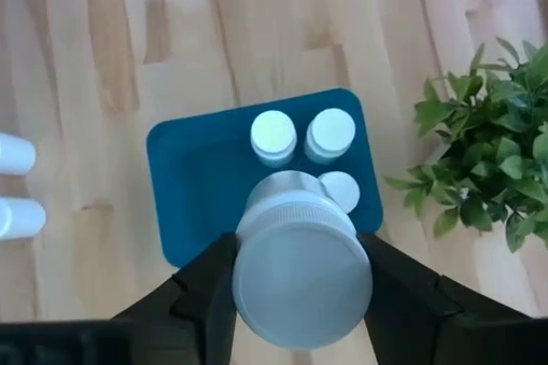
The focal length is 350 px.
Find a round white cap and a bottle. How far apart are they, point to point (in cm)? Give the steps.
Round white cap: pixel (340, 184), depth ~ 28.9 cm
Bottle: pixel (274, 132), depth ~ 29.9 cm
Gap in the image plane ~ 7.0 cm
Depth gap = 29.9 - 28.9 = 1.0 cm
Total distance = sqrt(gap in the image plane**2 + depth gap**2) = sqrt(7.0**2 + 1.0**2) = 7.1 cm
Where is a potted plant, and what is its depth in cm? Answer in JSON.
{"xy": [520, 136], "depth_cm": 23.2}
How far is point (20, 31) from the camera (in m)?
0.39
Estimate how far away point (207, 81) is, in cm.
37.4
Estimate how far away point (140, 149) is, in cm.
37.2
